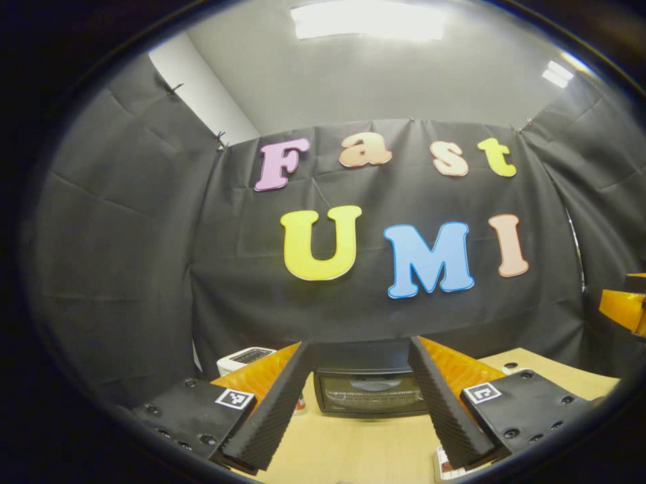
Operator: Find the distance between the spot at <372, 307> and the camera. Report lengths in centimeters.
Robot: Around 78.0 cm.
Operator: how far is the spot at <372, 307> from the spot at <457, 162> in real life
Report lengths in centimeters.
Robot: Around 88.8 cm.
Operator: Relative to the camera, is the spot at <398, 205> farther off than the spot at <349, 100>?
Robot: No.
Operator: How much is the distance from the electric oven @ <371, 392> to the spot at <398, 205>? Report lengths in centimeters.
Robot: Around 79.0 cm.
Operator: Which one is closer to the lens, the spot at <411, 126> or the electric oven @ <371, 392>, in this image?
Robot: The electric oven @ <371, 392>.
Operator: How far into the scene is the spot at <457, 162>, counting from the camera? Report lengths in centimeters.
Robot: Around 84.7 cm.
